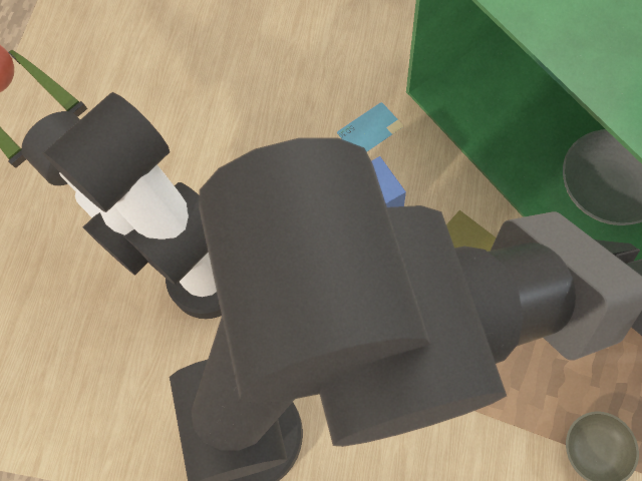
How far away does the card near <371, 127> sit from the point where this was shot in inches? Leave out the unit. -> 40.3
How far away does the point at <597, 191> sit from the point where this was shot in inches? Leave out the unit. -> 37.6
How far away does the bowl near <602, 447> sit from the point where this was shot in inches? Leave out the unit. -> 33.0
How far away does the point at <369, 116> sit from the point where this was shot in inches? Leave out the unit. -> 40.6
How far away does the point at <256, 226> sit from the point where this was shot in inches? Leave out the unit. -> 13.3
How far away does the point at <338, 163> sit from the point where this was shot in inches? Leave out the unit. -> 13.9
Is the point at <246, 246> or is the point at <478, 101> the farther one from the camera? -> point at <478, 101>
